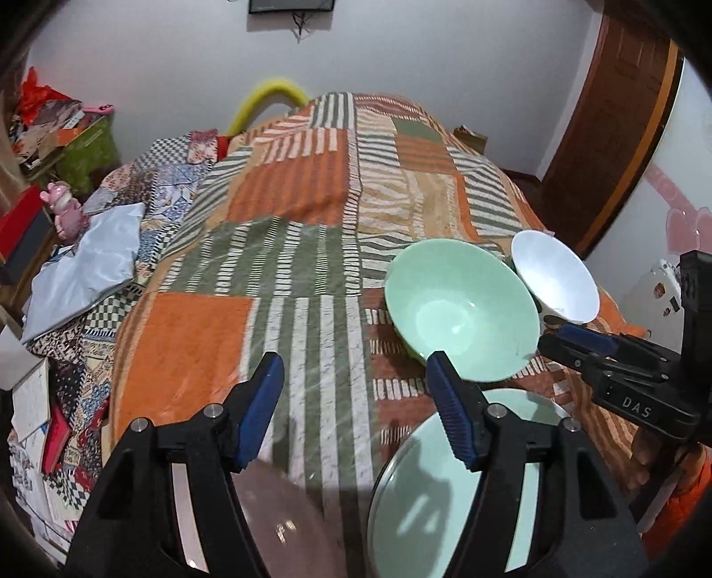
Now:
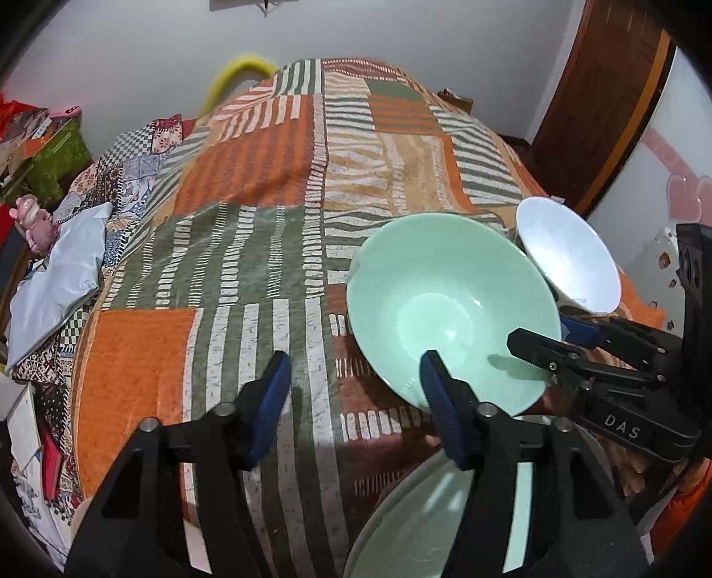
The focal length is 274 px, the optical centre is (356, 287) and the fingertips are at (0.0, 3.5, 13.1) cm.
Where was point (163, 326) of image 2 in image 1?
[223, 309]
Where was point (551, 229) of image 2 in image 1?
[542, 258]
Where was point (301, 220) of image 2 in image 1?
[339, 238]
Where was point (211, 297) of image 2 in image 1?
[267, 290]
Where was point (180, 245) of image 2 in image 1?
[237, 246]
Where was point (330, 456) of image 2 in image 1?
[364, 410]
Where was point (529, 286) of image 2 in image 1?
[519, 301]
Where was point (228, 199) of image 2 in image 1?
[279, 214]
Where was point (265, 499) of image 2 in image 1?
[307, 446]
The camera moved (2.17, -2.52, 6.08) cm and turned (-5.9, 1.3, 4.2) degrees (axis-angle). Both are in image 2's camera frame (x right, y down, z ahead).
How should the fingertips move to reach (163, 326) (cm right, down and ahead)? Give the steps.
Same point in image 1: (223, 309)
Lens distortion: too large to triangulate
Depth by eye: about 17.5 cm
Right of the camera: about -15.2 cm
Down from the camera: about 3.1 cm
From the fingertips = (right, down, depth) - fingertips = (-15.2, 3.1, 17.5) - (0.0, 3.5, 13.1) = (-15.2, -0.4, 4.4) cm
Is that point where the fingertips would close? no
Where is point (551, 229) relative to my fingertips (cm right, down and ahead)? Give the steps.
Same point in image 1: (542, 258)
Lens distortion: too large to triangulate
Depth by eye: about 24.7 cm
Right of the camera: about 22.0 cm
Down from the camera: about -6.5 cm
From the fingertips = (right, down, depth) - fingertips = (22.0, -6.5, 24.7) - (0.0, 3.5, 13.1) = (22.0, -10.0, 11.6) cm
Is that point where the fingertips would close? no
